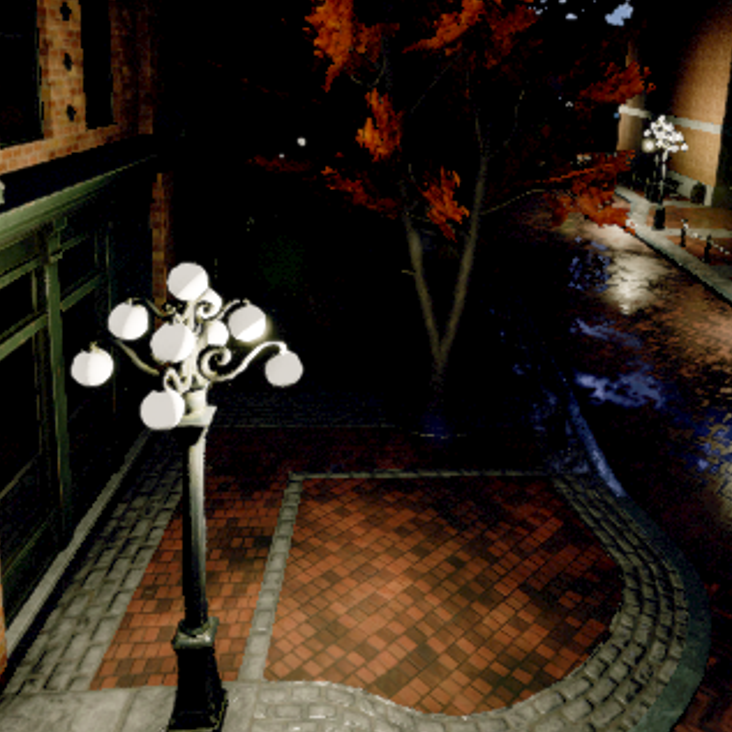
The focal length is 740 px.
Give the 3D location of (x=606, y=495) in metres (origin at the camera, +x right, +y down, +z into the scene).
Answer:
(3.07, 1.60, 9.36)

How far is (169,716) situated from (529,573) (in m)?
3.58

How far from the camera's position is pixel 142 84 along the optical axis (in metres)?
9.55

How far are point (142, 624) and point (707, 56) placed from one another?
3129 centimetres

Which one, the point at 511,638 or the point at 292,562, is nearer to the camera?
the point at 511,638

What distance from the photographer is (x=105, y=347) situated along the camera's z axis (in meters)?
9.39

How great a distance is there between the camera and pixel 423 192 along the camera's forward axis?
910cm

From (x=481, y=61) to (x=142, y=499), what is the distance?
6.57 metres

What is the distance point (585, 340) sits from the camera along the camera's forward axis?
14.7 m

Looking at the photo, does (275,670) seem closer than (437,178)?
Yes

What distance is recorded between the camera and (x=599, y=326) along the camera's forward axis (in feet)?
50.7

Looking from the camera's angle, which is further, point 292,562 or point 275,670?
point 292,562

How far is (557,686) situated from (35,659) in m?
4.45

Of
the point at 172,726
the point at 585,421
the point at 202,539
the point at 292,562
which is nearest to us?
the point at 202,539

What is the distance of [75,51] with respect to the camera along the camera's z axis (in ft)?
25.2

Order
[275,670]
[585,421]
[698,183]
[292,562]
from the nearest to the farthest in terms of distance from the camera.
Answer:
[275,670]
[292,562]
[585,421]
[698,183]

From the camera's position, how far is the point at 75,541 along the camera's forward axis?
879 cm

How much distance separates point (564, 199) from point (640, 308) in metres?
8.44

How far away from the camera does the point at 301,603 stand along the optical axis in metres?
7.91

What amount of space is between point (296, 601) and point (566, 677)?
8.74 ft

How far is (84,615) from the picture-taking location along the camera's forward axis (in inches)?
311

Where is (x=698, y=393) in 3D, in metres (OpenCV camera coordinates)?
(5.81, 0.49, 12.35)

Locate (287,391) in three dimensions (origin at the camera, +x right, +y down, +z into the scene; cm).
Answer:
(-112, 29, 1225)
